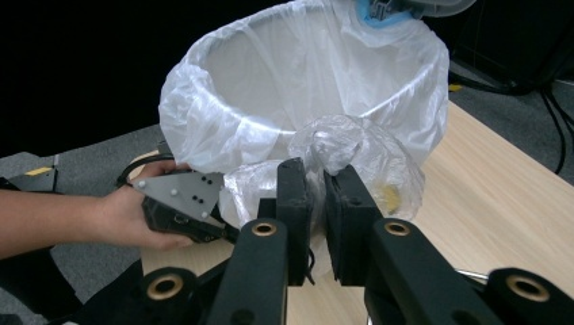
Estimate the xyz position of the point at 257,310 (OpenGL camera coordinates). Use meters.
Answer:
(-0.005, -0.025, -0.050)

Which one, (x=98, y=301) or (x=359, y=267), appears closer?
(x=359, y=267)

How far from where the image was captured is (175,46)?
41.11 inches

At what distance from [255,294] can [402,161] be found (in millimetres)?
91

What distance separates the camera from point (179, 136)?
9.79 inches

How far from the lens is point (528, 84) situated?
1494 mm

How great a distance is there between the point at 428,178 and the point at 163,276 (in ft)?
1.524

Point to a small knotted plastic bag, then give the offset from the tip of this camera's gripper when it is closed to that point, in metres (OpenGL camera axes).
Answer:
(352, 159), offset (0.016, 0.008, 0.001)

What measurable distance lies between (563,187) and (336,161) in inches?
20.25

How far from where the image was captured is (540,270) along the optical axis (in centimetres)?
35.6

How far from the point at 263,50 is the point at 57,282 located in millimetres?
514

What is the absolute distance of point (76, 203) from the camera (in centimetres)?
32.9

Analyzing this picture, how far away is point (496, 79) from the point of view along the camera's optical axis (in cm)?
159.1

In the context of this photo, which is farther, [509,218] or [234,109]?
[509,218]

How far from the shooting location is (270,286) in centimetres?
5.5

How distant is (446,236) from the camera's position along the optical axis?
1.282ft

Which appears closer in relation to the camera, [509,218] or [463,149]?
[509,218]

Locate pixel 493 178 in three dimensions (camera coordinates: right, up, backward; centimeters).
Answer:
(31.8, -2.5, -44.9)
